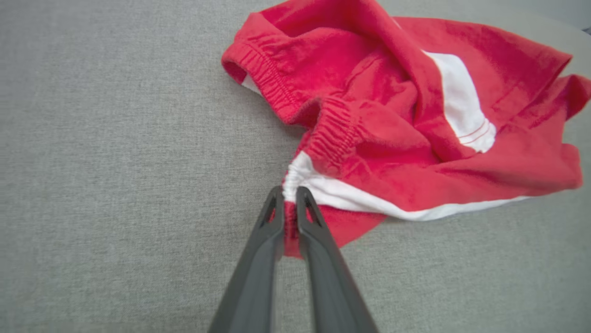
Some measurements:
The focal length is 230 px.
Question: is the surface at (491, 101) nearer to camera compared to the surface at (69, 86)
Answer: No

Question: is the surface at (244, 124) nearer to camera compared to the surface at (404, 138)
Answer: No

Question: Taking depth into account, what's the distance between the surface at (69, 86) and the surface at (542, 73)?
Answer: 367 mm

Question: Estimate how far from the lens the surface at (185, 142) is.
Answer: 152 mm

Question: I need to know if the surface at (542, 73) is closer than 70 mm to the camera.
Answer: No

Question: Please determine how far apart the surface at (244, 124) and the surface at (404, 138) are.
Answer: 108 mm

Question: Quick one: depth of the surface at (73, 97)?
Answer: 152 mm

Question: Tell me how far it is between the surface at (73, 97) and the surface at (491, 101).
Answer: 319 mm

